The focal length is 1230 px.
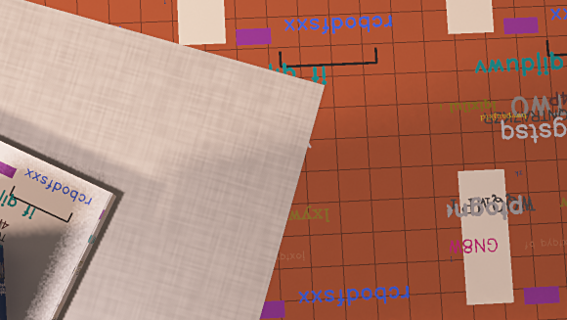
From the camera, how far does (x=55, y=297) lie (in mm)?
714

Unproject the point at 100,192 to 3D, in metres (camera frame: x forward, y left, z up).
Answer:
(0.721, 0.107, -0.019)

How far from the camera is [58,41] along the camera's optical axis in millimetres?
752

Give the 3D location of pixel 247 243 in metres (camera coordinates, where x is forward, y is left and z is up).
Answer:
(0.743, 0.022, -0.050)

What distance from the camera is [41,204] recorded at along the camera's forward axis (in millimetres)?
719

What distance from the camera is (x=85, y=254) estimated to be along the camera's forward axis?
0.728m

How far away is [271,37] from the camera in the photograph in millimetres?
758

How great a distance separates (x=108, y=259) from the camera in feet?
2.424

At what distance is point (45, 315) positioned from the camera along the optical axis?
712 millimetres

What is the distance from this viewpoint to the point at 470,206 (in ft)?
2.463

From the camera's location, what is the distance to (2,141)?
744 mm
